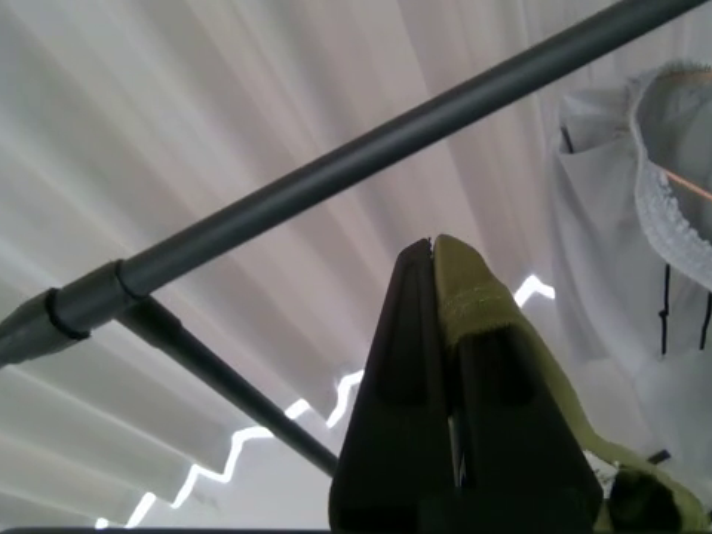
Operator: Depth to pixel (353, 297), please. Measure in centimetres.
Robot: 125.1 centimetres
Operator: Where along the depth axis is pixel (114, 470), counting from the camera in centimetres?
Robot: 136.7 centimetres
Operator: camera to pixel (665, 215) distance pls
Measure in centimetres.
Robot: 38.9 centimetres
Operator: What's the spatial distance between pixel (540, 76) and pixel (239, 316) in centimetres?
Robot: 101.0 centimetres
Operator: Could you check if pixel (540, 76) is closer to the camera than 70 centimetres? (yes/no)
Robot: yes
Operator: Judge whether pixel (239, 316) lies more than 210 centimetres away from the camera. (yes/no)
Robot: no
